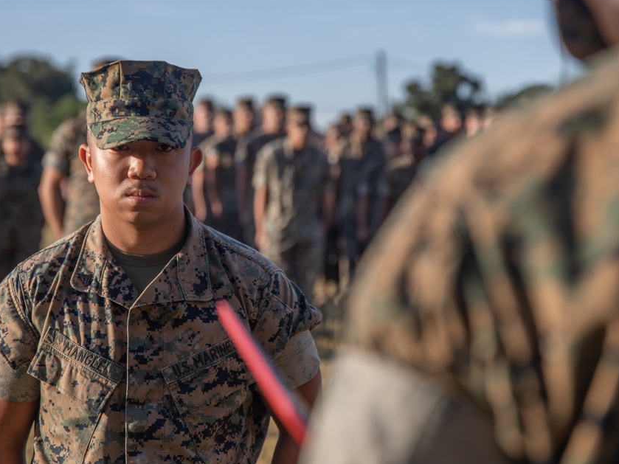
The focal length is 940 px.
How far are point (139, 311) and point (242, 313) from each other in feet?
0.85

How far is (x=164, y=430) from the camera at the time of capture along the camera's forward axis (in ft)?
7.64

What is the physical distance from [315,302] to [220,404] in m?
8.77

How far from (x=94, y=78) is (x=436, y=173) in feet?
6.49

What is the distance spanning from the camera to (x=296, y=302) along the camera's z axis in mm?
2540

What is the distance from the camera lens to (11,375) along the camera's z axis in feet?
7.73

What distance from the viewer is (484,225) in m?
0.73

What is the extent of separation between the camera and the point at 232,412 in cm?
244

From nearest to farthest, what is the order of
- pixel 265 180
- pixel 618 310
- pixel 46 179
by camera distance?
pixel 618 310 → pixel 46 179 → pixel 265 180

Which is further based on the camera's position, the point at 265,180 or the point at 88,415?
the point at 265,180

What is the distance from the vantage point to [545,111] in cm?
77

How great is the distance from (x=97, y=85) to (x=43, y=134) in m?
46.6

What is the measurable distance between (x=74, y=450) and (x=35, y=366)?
0.23 m

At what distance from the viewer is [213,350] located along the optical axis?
2.41m

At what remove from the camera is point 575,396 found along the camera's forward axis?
2.42 ft

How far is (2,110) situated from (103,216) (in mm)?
8510

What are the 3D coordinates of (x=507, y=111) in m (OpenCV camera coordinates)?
(0.17, -0.10, 0.83)

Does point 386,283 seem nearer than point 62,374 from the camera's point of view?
Yes

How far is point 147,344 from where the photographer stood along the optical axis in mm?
2353

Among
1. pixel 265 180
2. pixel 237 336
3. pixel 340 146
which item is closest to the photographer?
pixel 237 336

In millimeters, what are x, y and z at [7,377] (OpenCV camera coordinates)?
(-762, 366, 2355)

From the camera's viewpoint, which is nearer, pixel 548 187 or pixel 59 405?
pixel 548 187

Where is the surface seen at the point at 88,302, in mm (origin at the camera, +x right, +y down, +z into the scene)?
(-562, 178, 2379)
